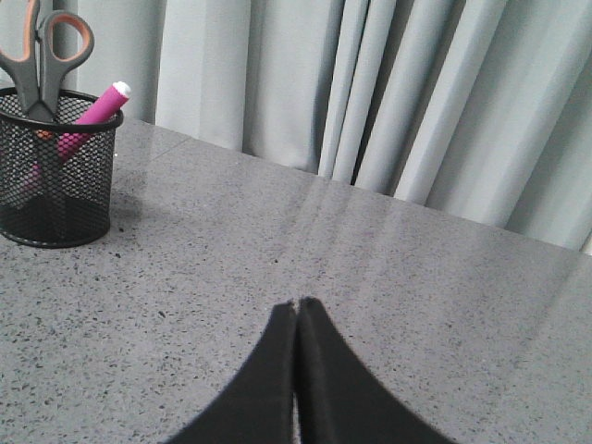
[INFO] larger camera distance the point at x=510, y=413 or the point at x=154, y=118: point at x=154, y=118
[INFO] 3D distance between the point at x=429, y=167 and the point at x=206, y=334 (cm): 43
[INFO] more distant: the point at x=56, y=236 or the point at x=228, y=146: point at x=228, y=146
